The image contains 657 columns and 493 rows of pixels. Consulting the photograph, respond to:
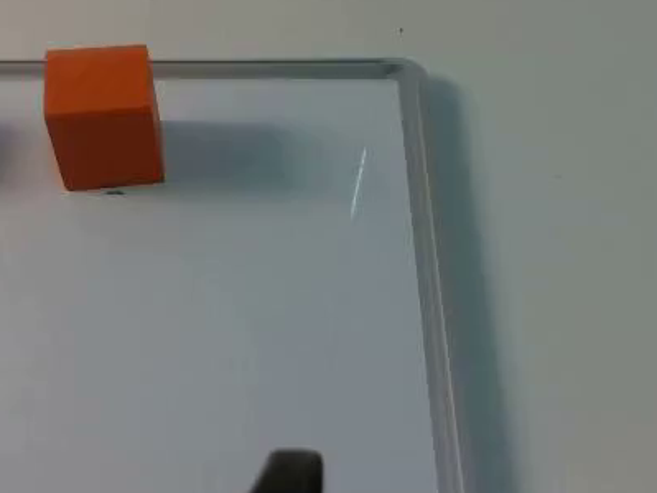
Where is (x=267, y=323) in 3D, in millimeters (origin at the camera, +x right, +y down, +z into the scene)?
(-28, 35, 453)

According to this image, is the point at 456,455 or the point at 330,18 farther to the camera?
the point at 330,18

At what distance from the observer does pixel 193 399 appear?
1.401ft

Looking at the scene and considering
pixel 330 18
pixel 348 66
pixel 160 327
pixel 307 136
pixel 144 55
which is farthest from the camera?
pixel 330 18

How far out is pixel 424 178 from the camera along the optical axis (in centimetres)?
51.6

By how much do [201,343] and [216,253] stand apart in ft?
0.175

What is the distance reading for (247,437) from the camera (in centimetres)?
41.4

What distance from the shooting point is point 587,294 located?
47.0 cm

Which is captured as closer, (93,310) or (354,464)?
(354,464)

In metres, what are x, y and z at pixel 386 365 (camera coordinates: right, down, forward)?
(0.025, 0.052, 0.438)

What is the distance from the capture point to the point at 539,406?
42.8 cm

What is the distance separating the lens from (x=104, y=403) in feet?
1.398

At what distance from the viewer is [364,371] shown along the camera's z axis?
0.436 meters

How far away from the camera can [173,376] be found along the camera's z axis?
435 millimetres

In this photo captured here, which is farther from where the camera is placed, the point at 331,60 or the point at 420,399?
the point at 331,60

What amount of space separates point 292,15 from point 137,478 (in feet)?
1.060

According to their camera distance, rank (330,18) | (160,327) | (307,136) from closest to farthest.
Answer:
(160,327), (307,136), (330,18)

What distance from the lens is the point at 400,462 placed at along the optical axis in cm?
40.7

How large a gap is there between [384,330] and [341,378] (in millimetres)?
33

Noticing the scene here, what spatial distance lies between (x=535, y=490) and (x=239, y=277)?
166mm

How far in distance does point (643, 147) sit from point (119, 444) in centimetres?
31.4

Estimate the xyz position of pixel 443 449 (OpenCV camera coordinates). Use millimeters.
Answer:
(47, 83, 411)

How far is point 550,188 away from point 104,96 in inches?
8.97
